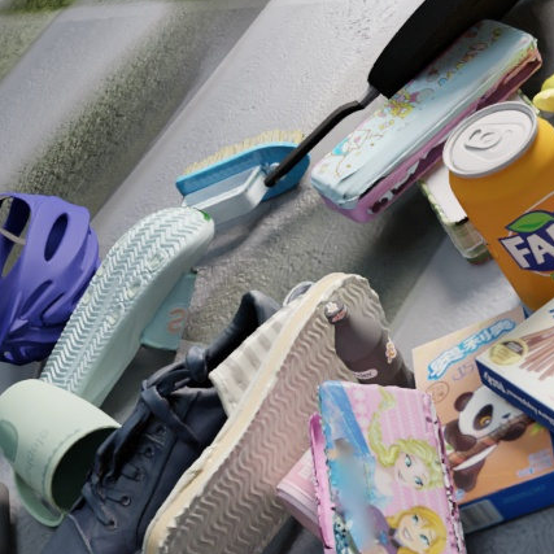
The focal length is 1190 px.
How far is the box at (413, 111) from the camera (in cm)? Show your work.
Edges: (329, 207), (524, 31)
Real size parallel to the image plane ≈ 21.6 cm
Apparent size = √((524 − 329)² + (207 − 31)²) = 263 px
Depth = focal length × real size / apparent size = 1190 × 21.6 / 263 = 97.7 cm
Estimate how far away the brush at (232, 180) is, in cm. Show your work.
Edges: (182, 202), (303, 138)
Real size parallel to the image plane ≈ 13.0 cm
Apparent size = √((303 − 182)² + (202 − 138)²) = 137 px
Depth = focal length × real size / apparent size = 1190 × 13.0 / 137 = 112.9 cm
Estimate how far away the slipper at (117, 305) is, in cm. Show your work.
Edges: (192, 208), (85, 400)
Real size parallel to the image plane ≈ 19.6 cm
Apparent size = √((192 − 85)² + (400 − 208)²) = 220 px
Depth = focal length × real size / apparent size = 1190 × 19.6 / 220 = 106.0 cm
